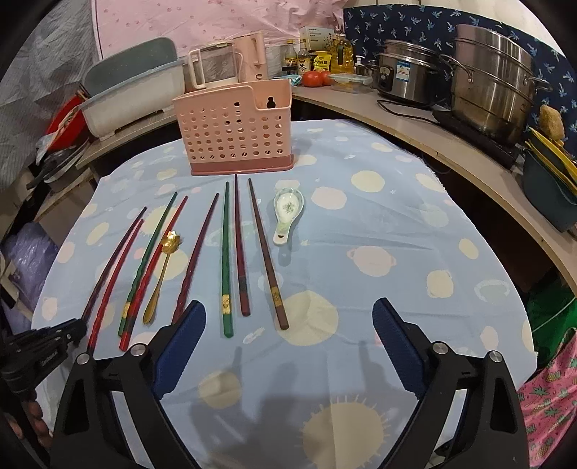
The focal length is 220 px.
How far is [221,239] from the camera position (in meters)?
0.25

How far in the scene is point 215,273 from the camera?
22.0 cm

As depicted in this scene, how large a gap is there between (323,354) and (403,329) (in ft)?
0.32

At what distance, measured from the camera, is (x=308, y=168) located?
0.35 metres

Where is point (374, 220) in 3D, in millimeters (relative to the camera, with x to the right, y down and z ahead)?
(104, -28, 264)

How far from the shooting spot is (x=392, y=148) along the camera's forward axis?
1.411 ft

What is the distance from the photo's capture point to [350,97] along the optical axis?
0.64 metres

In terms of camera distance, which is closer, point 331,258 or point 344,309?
point 344,309

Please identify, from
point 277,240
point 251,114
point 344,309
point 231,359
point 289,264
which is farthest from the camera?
point 251,114

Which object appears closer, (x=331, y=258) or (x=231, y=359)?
(x=231, y=359)

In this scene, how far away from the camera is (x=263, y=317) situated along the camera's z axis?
0.19 metres

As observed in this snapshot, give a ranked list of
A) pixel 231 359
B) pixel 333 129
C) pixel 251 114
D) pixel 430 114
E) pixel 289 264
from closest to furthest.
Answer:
1. pixel 231 359
2. pixel 289 264
3. pixel 251 114
4. pixel 333 129
5. pixel 430 114

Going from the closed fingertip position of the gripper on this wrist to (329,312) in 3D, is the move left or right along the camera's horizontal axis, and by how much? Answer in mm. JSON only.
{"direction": "right", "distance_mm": 32}

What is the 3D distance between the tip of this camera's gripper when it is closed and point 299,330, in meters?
0.06

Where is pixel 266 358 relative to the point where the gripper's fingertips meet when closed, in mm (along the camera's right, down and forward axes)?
(-20, 55, 31)

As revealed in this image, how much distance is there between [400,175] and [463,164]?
0.17 m

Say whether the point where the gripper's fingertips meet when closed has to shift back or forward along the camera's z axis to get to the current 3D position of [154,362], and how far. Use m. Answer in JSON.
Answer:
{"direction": "back", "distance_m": 0.069}

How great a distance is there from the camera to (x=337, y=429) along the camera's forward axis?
4.65 inches

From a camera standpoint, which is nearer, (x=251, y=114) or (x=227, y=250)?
(x=227, y=250)

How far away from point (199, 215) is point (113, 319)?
0.18 metres

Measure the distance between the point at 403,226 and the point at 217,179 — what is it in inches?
11.32

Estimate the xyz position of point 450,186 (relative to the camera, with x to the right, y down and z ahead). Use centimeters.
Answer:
(34.1, -12.0, 37.7)

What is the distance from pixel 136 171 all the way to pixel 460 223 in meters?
0.64

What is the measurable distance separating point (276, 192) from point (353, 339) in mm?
219

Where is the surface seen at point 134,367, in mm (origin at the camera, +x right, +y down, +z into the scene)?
(-53, 43, 54)

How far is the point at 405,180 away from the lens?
32.8 centimetres

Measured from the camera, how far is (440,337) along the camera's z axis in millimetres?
158
